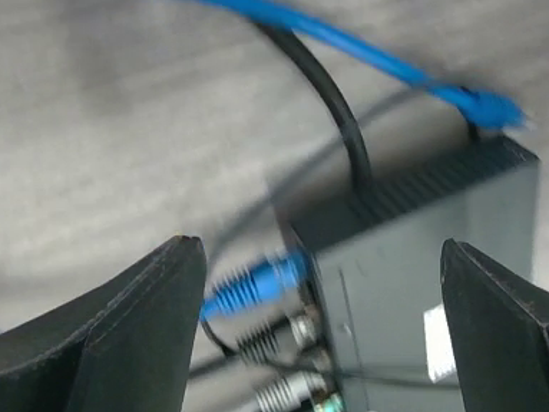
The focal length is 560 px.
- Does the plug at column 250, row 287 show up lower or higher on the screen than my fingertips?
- Lower.
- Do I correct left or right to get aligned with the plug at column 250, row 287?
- Left.
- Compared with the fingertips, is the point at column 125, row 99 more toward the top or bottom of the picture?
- Top.
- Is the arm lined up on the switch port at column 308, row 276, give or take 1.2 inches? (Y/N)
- N.
